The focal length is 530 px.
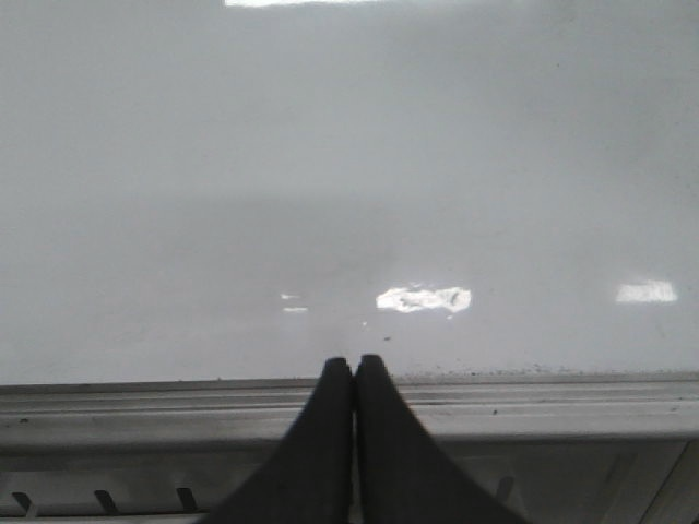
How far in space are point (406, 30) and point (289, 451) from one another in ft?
0.504

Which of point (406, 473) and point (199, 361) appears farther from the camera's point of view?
point (199, 361)

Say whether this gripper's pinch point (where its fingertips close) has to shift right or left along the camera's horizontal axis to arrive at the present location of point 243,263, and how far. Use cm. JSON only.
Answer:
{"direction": "left", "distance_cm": 4.0}

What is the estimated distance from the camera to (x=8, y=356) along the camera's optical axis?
0.184 meters

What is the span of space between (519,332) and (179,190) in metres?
0.126

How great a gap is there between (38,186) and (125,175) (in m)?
0.030

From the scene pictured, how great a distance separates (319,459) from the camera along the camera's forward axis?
76mm

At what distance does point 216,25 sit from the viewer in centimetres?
18.8

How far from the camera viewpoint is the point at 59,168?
0.615 ft

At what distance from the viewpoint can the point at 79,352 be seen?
0.184 metres

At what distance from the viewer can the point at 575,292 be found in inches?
7.09

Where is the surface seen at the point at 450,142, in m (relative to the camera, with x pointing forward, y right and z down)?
(0.188, 0.034, -0.038)

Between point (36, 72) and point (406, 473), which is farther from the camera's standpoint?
point (36, 72)

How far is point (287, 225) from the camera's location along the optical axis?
7.41 inches

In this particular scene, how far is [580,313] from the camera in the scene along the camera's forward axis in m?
0.179

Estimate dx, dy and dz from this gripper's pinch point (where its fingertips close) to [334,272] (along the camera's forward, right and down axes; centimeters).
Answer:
(7.0, -0.7, -2.4)

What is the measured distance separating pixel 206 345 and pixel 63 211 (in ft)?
0.224

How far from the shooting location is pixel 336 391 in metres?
0.095

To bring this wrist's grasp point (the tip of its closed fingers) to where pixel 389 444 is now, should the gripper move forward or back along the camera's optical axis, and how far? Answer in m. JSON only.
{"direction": "back", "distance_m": 0.039}

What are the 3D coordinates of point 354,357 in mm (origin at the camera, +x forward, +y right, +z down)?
(181, 0, 36)

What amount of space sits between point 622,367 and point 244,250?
0.133m

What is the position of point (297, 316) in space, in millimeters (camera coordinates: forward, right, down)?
(186, -20, 23)

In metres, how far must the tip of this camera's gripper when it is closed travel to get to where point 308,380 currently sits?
0.067
